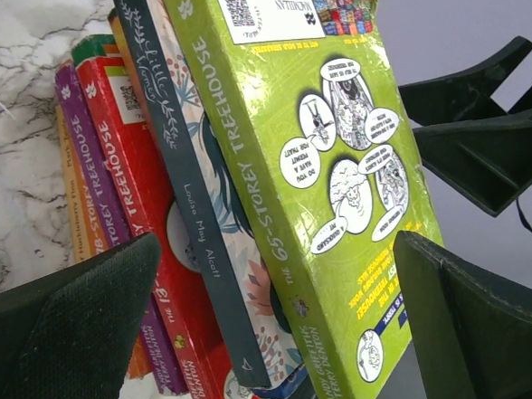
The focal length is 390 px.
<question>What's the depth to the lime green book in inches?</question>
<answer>6.8 inches</answer>
